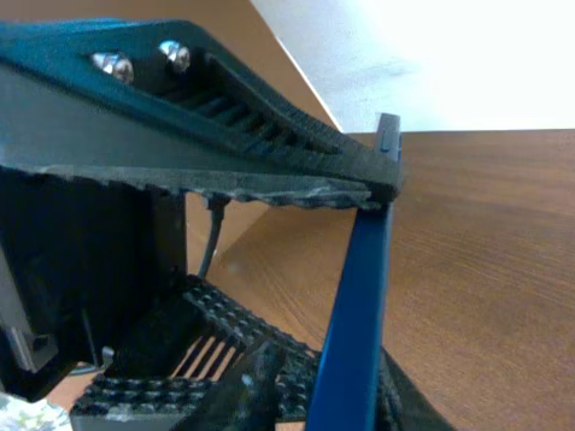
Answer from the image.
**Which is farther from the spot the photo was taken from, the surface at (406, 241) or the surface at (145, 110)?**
The surface at (406, 241), it's more distant.

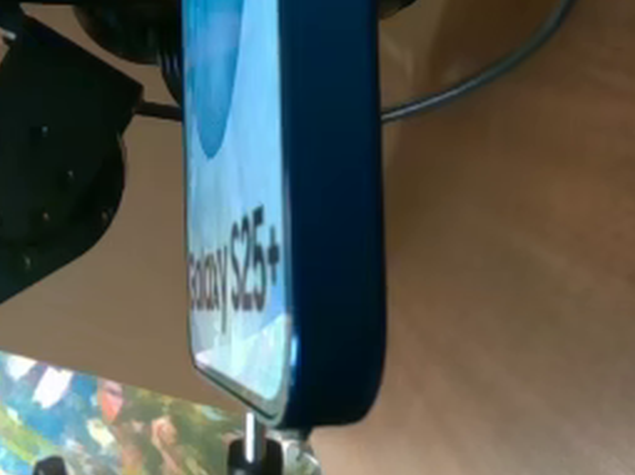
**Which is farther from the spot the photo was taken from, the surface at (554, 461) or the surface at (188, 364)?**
The surface at (188, 364), it's more distant.

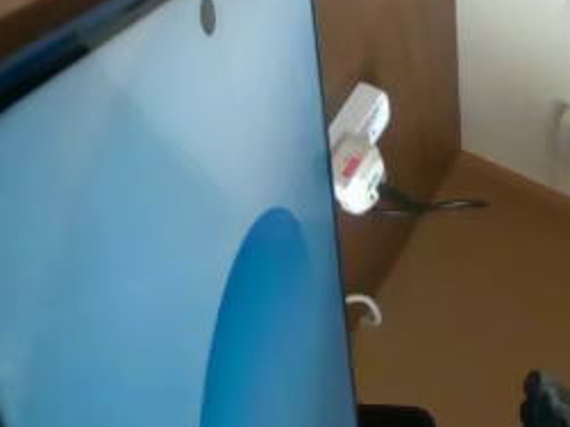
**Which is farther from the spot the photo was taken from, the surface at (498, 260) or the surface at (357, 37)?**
The surface at (498, 260), it's more distant.

